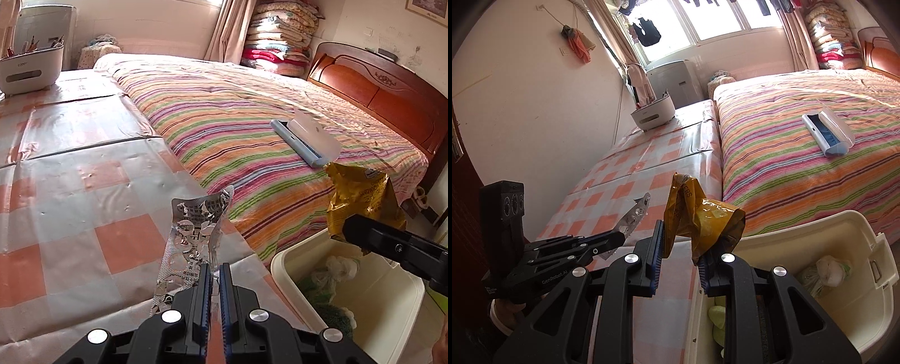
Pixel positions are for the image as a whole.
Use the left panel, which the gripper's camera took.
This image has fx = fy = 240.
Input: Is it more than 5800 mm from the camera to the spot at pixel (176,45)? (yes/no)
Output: no
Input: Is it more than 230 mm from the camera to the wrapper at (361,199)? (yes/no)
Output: no
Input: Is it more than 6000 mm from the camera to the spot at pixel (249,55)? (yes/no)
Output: no
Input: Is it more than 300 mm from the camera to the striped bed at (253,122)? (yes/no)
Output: yes
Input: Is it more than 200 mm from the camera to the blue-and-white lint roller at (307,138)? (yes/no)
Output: yes
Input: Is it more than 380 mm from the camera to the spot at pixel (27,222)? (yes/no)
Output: no
